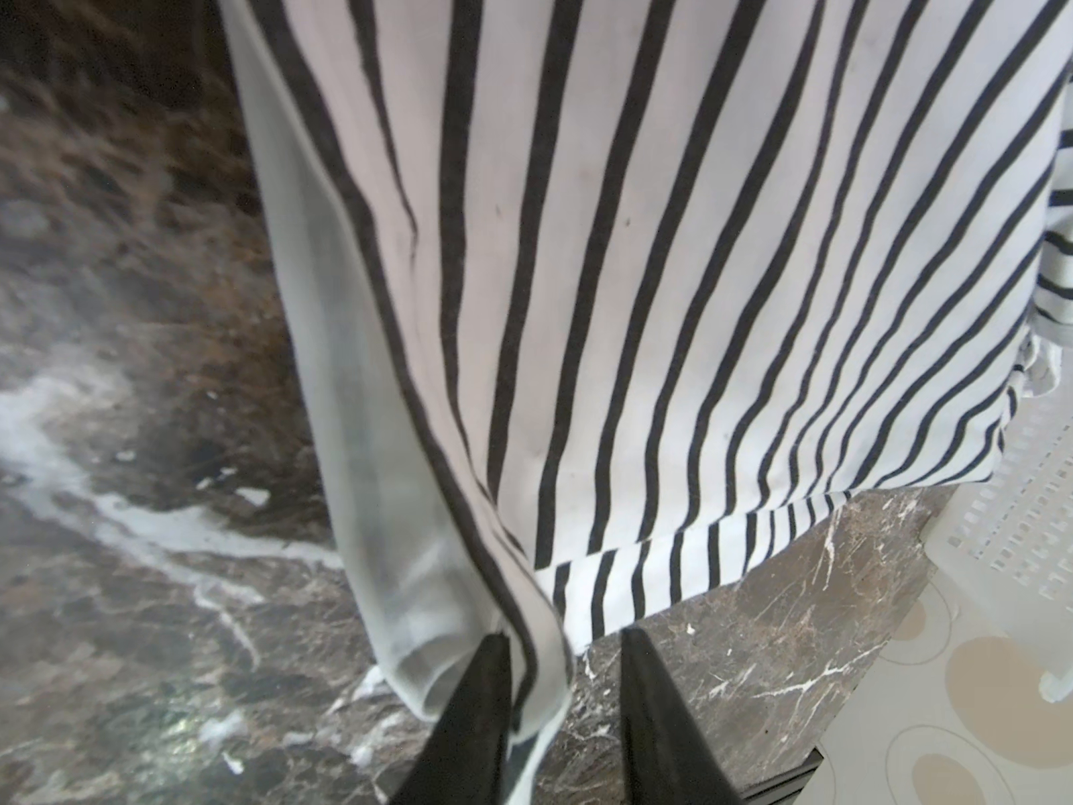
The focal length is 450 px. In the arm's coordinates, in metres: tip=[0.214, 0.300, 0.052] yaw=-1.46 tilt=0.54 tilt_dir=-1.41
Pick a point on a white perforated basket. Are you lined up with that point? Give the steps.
White perforated basket: at (1056, 541)
Going straight down, the gripper lands at: (498, 543)
Offset right in the image: about 0.378 m
Offset up in the image: about -0.124 m
Image right, in the arm's axes = (cos(yaw), sin(yaw)) = (cos(-1.46), sin(-1.46)) = (0.111, -0.994)
Image up, in the arm's axes = (-sin(yaw), cos(yaw)) = (0.994, 0.111)
Move = offset right * image right + offset up * image up = 0.378 * (0.111, -0.994) + (-0.124) * (0.994, 0.111) = (-0.081, -0.389) m
Goal = tip + move = (0.214, 0.300) + (-0.081, -0.389) = (0.133, -0.089) m
Length of the move = sqrt((-0.081)^2 + (-0.389)^2) = 0.397 m
Lined up (within 0.02 m)? 0.397 >= 0.02, so no
